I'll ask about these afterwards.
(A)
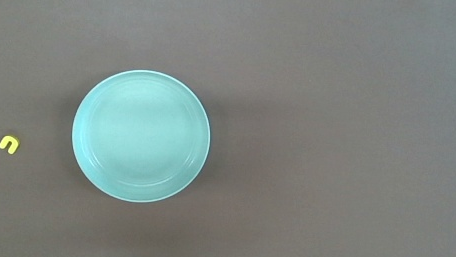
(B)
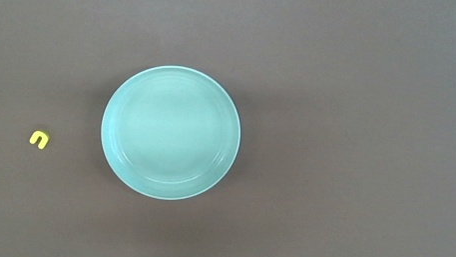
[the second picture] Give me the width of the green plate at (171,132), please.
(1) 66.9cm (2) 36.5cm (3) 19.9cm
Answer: 3
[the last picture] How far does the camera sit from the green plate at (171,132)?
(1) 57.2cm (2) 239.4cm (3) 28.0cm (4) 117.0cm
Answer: 1
